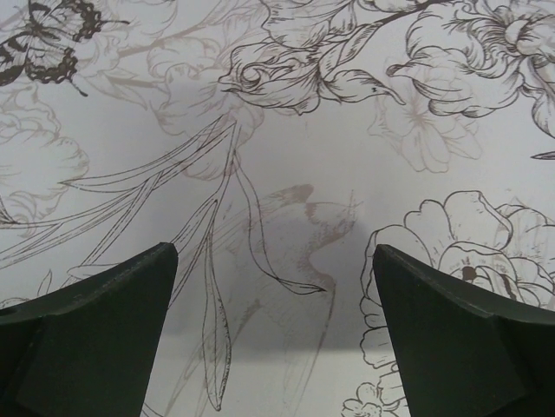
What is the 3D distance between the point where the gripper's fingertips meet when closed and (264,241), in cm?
1.3

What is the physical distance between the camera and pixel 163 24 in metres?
0.18

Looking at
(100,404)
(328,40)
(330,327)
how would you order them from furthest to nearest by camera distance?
(328,40), (330,327), (100,404)

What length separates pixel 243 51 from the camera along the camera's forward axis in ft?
0.58

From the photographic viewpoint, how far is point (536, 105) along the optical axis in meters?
0.17

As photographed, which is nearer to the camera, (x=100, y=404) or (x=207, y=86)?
(x=100, y=404)

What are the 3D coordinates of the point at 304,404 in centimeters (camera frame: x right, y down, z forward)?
(1.2, 8.7, 15.1)

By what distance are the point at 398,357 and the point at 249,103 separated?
132 millimetres

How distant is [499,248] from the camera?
0.519 ft

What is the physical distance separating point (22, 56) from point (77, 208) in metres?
0.09

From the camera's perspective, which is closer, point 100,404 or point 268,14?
point 100,404

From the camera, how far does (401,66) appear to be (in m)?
0.17

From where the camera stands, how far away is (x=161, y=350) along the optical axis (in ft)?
0.51

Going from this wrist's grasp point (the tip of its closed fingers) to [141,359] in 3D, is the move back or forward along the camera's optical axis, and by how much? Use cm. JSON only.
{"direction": "back", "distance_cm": 3.6}

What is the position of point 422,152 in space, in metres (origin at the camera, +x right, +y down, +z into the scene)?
(0.071, -0.028, 0.166)

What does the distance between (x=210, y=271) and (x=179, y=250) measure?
0.059 feet

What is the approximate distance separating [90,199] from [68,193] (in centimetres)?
1.2

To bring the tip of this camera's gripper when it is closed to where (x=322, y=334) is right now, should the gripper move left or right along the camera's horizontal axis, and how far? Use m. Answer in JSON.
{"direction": "right", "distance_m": 0.027}

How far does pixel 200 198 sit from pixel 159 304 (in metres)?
0.06

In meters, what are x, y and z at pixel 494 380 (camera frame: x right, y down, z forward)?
(0.043, 0.034, 0.067)

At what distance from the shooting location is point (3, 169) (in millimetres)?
172

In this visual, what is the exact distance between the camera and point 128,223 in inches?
6.54

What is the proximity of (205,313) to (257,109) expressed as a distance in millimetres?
103

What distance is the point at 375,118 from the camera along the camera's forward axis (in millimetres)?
170

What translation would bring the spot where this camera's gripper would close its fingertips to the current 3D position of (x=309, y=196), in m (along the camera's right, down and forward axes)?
(0.021, -0.024, 0.015)

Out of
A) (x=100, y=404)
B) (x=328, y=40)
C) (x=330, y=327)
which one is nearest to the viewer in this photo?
(x=100, y=404)
